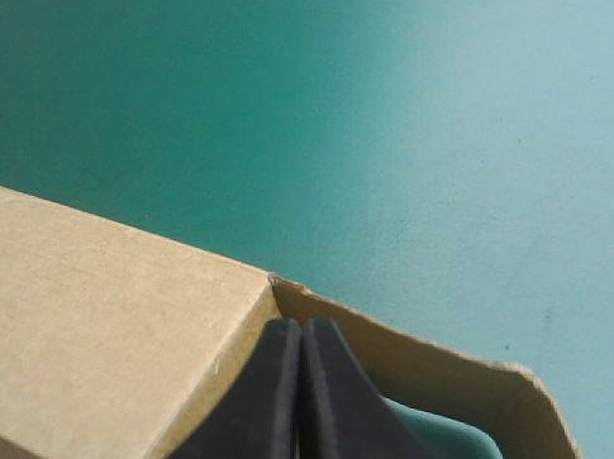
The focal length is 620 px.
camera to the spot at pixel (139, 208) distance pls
~20.3in.
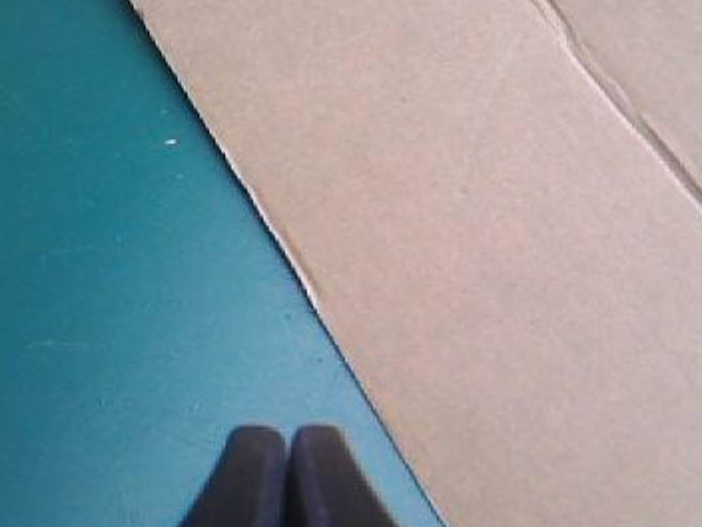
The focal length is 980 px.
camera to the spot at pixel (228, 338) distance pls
~10.4in.
